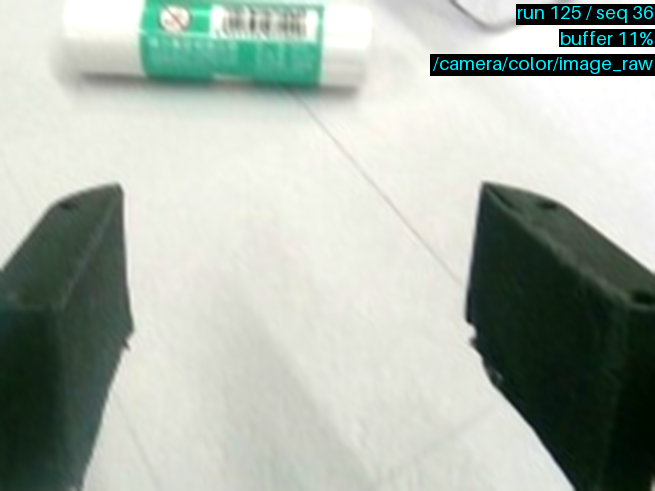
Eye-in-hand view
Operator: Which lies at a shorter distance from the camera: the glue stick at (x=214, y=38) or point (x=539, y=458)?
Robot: Point (x=539, y=458)
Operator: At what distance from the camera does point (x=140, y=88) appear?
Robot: 0.216 m
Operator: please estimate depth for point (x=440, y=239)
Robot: 0.194 m
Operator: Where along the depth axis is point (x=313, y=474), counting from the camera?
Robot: 0.159 m
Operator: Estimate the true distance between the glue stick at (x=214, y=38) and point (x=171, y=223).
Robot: 0.059 m
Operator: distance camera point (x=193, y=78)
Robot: 0.211 m
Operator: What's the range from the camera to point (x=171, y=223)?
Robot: 0.190 m
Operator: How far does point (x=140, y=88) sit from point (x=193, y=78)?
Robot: 0.020 m
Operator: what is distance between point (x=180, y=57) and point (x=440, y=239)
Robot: 0.096 m
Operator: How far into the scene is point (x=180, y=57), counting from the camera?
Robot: 0.202 m
